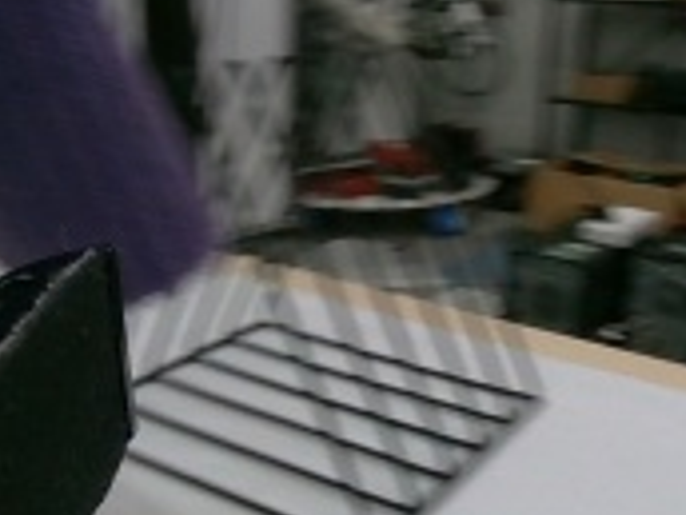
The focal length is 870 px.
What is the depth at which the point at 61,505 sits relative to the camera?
0.08 metres

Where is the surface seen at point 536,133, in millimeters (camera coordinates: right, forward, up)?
(802, 3537, 510)

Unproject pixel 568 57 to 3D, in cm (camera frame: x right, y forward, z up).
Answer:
(92.5, 349.2, 81.5)

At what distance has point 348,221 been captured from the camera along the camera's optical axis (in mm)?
3179

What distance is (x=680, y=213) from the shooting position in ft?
8.26

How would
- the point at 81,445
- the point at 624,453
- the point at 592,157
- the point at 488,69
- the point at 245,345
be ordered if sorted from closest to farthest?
the point at 81,445
the point at 624,453
the point at 245,345
the point at 592,157
the point at 488,69

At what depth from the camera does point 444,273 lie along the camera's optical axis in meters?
2.71

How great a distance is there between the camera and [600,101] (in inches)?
124.13

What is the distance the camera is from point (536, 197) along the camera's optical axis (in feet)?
9.16

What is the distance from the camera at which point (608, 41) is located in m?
3.40

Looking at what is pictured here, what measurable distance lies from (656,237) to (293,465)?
164.2cm

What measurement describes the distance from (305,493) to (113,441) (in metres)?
0.29

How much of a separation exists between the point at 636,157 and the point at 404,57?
97.1cm

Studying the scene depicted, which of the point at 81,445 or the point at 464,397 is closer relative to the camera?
the point at 81,445

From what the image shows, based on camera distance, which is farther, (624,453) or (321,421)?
(321,421)

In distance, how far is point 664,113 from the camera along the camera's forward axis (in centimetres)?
303.1

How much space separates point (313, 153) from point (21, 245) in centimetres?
314.7

